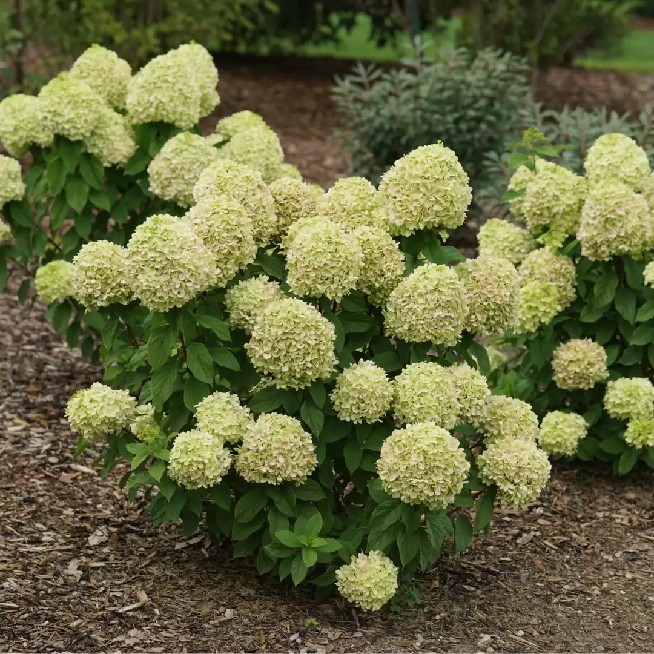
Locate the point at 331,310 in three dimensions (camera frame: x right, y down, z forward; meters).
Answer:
(0.01, -0.05, 3.12)

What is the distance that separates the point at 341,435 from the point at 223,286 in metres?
0.60

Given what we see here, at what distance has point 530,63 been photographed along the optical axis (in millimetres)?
10633

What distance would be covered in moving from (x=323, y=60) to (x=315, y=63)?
321 millimetres

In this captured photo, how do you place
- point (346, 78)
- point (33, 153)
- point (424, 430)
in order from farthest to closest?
1. point (346, 78)
2. point (33, 153)
3. point (424, 430)

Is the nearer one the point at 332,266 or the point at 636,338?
the point at 332,266

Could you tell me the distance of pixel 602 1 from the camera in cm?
1195

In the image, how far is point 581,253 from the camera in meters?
4.20

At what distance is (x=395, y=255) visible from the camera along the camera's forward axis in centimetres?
303

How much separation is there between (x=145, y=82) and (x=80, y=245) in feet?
3.00

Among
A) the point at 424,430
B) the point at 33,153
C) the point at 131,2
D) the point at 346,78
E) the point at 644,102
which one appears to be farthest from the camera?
the point at 644,102

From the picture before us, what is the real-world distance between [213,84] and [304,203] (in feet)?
4.54

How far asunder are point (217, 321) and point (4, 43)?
20.7 feet

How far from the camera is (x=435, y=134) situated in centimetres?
702

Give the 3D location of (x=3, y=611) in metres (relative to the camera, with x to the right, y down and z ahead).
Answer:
(-1.02, 0.89, 3.03)

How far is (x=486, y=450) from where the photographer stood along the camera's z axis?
3176 millimetres

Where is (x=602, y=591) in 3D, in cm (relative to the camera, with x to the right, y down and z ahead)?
(99, 95, 346)

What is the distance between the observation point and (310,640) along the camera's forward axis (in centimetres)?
301

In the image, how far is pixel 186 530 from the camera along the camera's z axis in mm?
3184

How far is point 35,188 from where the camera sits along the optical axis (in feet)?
14.2

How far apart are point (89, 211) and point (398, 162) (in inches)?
73.4

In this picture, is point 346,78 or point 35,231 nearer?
point 35,231

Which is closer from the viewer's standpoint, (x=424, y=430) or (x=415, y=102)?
(x=424, y=430)
